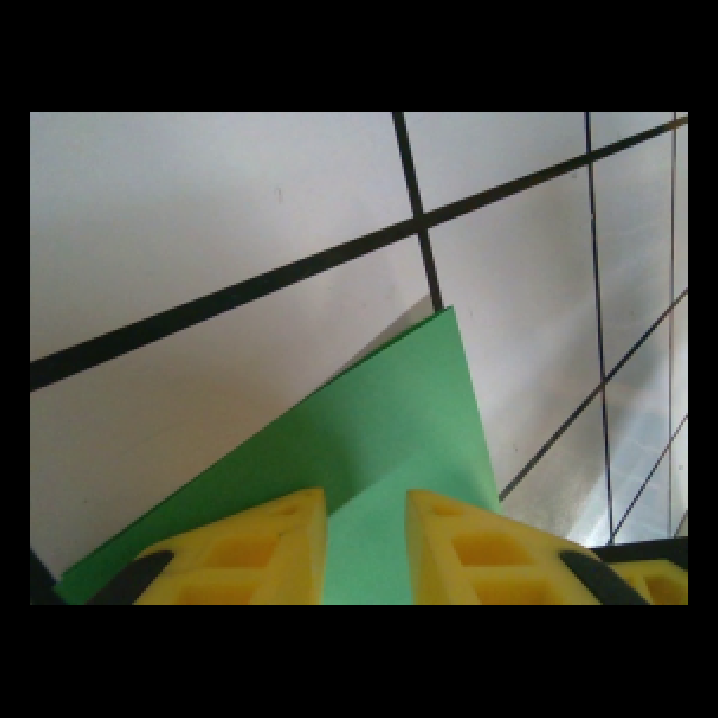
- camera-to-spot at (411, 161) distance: 3.9 inches
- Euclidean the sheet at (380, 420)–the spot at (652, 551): 4.2 inches
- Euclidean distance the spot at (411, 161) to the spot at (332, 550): 3.8 inches
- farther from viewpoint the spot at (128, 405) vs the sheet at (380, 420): The sheet at (380, 420)
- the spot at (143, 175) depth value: 2.5 inches
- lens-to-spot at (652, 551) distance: 5.2 inches
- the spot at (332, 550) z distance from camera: 3.9 inches
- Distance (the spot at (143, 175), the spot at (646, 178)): 8.8 inches
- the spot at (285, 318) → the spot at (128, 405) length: 1.3 inches
